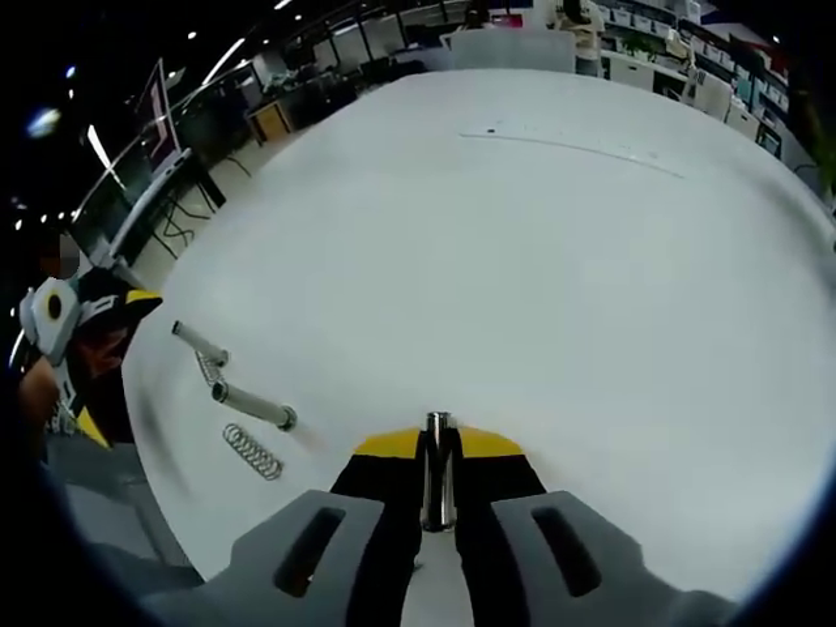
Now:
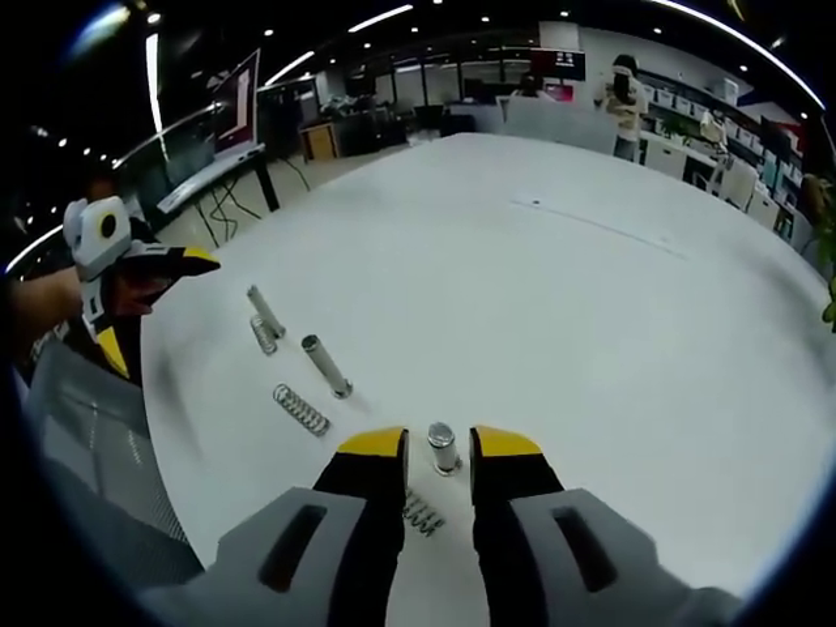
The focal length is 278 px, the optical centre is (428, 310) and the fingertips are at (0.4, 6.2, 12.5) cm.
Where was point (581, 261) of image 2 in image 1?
[560, 191]
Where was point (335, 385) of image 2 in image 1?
[277, 420]
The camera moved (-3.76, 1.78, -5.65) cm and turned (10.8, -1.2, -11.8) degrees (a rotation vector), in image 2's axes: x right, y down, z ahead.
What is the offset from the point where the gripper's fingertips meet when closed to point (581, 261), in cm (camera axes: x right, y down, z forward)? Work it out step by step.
In image 1: (560, 191)
Lens distortion: too large to triangulate
Depth ~ 27.6 cm
Right of the camera ~ 17.4 cm
Down from the camera ~ -5.5 cm
From the fingertips = (right, down, depth) - fingertips = (17.4, -5.5, 27.6) - (0.4, 6.2, 12.5) = (17.0, -11.7, 15.1) cm
If I closed now, would that point be between the fingertips? no
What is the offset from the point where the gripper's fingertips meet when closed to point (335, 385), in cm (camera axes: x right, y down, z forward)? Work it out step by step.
In image 1: (277, 420)
Lens distortion: too large to triangulate
Depth ~ 18.4 cm
Right of the camera ~ -6.6 cm
Down from the camera ~ 5.4 cm
From the fingertips = (right, down, depth) - fingertips = (-6.6, 5.4, 18.4) - (0.4, 6.2, 12.5) = (-7.0, -0.8, 5.9) cm
If I closed now, would that point be between the fingertips? no
